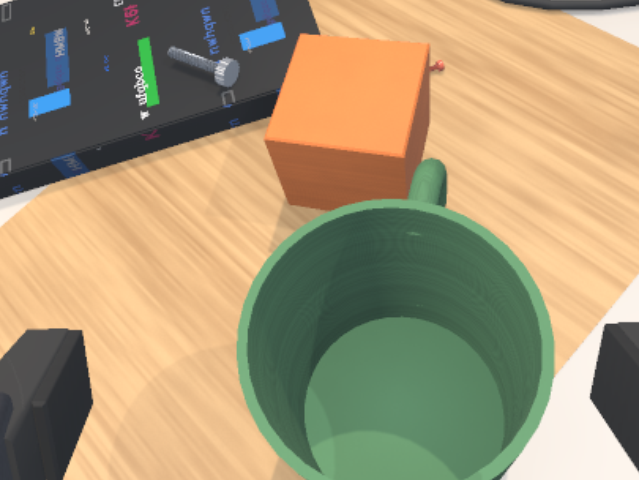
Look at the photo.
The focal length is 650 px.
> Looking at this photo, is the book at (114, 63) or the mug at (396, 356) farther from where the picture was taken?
the book
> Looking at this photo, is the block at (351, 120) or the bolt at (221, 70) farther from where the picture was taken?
the bolt
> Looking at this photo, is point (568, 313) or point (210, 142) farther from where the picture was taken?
point (210, 142)
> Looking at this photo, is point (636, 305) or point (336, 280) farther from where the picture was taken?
point (636, 305)
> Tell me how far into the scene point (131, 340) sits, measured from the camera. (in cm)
30.0 centimetres
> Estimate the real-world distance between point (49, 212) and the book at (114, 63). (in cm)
9.0 centimetres
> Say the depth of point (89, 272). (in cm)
31.9 centimetres
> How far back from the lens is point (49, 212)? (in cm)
33.8 centimetres
